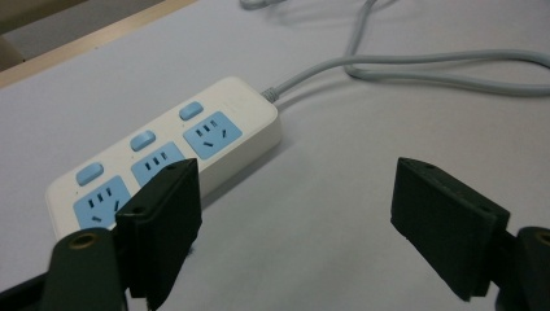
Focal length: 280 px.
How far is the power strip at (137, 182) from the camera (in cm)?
18.5
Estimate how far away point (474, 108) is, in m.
0.226
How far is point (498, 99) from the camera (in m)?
0.228
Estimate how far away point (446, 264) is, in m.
0.076
